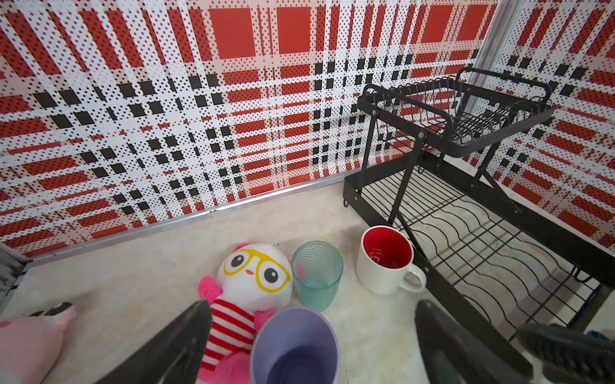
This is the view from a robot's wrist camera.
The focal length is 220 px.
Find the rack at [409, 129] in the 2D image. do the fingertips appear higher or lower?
lower
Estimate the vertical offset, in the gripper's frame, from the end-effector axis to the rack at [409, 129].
up by 2 cm
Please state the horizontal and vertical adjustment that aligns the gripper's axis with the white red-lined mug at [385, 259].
right by 14 cm and down by 21 cm
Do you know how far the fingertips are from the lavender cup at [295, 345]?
24 cm
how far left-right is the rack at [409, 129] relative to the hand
right by 15 cm
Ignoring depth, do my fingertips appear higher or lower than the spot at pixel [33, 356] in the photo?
higher
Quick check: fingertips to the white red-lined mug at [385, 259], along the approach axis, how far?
25 cm
